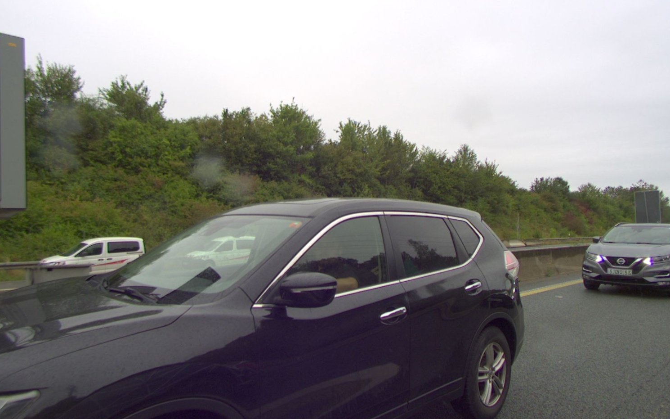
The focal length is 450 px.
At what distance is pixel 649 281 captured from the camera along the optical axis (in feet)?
32.1

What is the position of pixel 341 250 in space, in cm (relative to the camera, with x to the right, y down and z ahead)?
(4, 26, 298)

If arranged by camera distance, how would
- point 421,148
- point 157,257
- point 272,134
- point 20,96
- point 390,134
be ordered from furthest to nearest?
point 421,148 → point 390,134 → point 272,134 → point 20,96 → point 157,257

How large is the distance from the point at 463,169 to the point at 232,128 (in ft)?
112

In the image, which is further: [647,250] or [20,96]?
[647,250]

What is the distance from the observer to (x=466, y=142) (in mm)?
64491

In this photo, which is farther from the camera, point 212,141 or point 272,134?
point 272,134

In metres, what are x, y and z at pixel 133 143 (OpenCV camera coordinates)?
(-15.53, -4.91, 33.34)

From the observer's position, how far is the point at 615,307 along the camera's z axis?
27.5 feet

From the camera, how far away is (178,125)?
35.8 metres

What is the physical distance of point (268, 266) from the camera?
3.80 meters

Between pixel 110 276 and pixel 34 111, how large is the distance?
1374 inches

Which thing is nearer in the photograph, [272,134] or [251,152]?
[251,152]

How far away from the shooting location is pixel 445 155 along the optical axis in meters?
60.5

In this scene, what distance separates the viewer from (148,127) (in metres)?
34.6

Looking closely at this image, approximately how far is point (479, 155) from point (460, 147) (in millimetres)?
3026

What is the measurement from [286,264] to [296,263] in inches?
5.3

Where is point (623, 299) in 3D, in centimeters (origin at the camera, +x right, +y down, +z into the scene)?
(571, 173, 931)

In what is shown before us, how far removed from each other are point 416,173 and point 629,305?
5064 cm

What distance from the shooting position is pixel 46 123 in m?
30.2

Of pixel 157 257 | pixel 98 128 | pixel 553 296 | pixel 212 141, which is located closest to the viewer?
pixel 157 257

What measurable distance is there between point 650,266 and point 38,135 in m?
34.4

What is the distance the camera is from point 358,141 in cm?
4965
